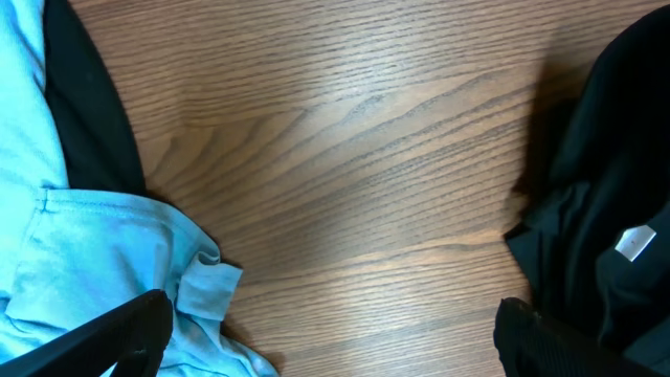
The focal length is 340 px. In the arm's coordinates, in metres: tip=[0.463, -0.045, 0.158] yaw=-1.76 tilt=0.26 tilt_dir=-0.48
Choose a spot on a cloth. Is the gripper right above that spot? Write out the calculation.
Cloth: at (98, 245)
Going straight down, the gripper lands at: (318, 189)
Gap right in the picture ≈ -0.145 m
Gap up in the picture ≈ -0.032 m
Picture right, in the arm's axes = (cos(yaw), sin(yaw)) = (cos(-1.76), sin(-1.76)) = (-0.188, -0.982)
Picture up, in the arm's axes = (-sin(yaw), cos(yaw)) = (0.982, -0.188)
Move = gap right × picture right + gap up × picture up = -0.145 × (-0.188, -0.982) + (-0.032) × (0.982, -0.188) = (-0.004, 0.148) m
New position = tip + move = (0.463, -0.045) + (-0.004, 0.148) = (0.459, 0.103) m
Distance to move = √((-0.004)² + 0.148²) = 0.148 m
Lined up (within 0.02 m)? 0.148 ≥ 0.02, so no
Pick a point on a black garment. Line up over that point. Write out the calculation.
Black garment: at (103, 163)
Going straight down, the gripper lands at: (318, 189)
Gap right in the picture ≈ -0.143 m
Gap up in the picture ≈ 0.020 m
Picture right, in the arm's axes = (cos(yaw), sin(yaw)) = (cos(-1.76), sin(-1.76)) = (-0.188, -0.982)
Picture up, in the arm's axes = (-sin(yaw), cos(yaw)) = (0.982, -0.188)
Move = gap right × picture right + gap up × picture up = -0.143 × (-0.188, -0.982) + 0.020 × (0.982, -0.188) = (0.047, 0.137) m
New position = tip + move = (0.463, -0.045) + (0.047, 0.137) = (0.510, 0.092) m
Distance to move = √(0.047² + 0.137²) = 0.145 m
Lined up before the move (within 0.02 m)? 0.145 ≥ 0.02, so no
